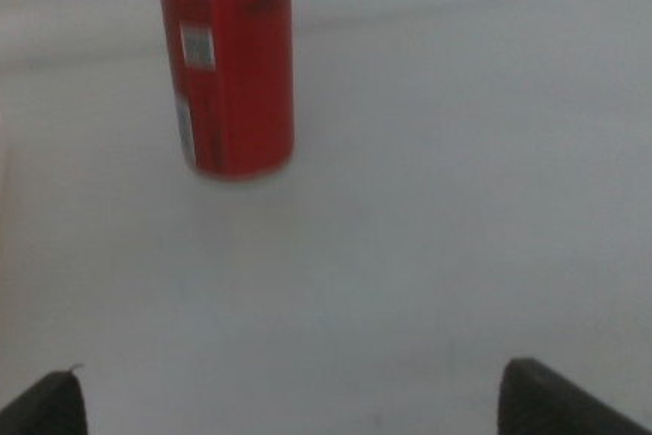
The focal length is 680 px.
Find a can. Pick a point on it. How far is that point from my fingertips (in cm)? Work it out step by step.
Where the fingertips would meet: pixel (288, 420), depth ≈ 11.9 cm
Can: pixel (228, 11), depth ≈ 26.7 cm
Ahead = object depth - fingertip depth = 26.7 - 11.9 = 14.8 cm
Right of the fingertips ≈ -1.9 cm
Down from the fingertips ≈ -12.3 cm
Total distance = sqrt(ahead^2 + right^2 + down^2) = sqrt(14.8^2 + (-1.9)^2 + (-12.3)^2) = 19.3 cm
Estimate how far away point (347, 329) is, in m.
0.260
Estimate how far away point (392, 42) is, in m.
0.487
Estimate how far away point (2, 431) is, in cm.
9.5
